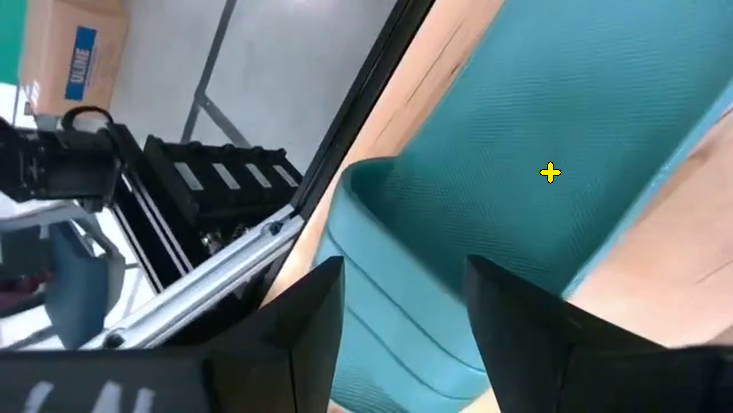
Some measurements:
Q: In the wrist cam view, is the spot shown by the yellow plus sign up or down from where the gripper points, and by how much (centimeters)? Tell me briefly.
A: Should be 1.7 centimetres up.
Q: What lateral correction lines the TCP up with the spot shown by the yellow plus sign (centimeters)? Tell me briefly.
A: About 5.9 centimetres right.
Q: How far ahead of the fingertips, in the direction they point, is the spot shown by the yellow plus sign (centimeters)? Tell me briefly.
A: About 4.6 centimetres along the axis.
